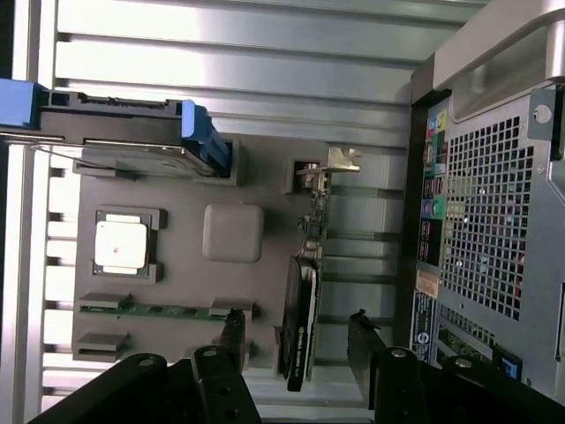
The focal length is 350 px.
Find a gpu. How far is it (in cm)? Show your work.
Location: (300, 309)
Endpoints: (291, 391), (305, 257)
Span in the image = sqrt((305 - 291)^2 + (391 - 257)^2) = 135 px
True span ≈ 9.5 cm
Distance from the camera = focal length * true span / span in the image = 350 * 9.5 / 135 = 24.6 cm
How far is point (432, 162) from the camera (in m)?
0.28
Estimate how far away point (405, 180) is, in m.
0.30
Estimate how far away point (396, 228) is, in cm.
31.9
